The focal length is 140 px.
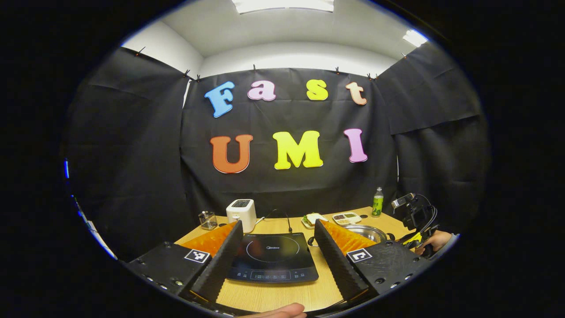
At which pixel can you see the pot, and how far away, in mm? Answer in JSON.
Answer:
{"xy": [366, 230], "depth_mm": 448}

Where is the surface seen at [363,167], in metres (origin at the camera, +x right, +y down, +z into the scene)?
(0.625, 0.056, 0.944)

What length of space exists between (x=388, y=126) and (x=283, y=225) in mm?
1255

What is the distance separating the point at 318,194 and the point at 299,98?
846 millimetres

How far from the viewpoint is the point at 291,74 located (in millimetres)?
1059

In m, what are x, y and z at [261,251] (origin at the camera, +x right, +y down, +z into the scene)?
(-0.068, 0.360, 0.400)

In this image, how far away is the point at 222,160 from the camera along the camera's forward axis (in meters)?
0.923

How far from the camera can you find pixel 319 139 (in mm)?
1000

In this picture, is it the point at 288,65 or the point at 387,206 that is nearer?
the point at 387,206

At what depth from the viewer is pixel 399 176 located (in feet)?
2.876

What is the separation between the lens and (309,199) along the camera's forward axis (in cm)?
94.2

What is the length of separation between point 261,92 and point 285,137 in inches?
19.01

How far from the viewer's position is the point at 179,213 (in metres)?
0.724

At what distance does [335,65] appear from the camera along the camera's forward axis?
119.8 centimetres

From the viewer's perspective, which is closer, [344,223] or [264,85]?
[344,223]

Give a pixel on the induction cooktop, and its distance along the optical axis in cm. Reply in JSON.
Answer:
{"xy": [273, 258], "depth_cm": 35.1}

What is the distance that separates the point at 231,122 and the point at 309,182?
2.477ft

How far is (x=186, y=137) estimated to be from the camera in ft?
2.932
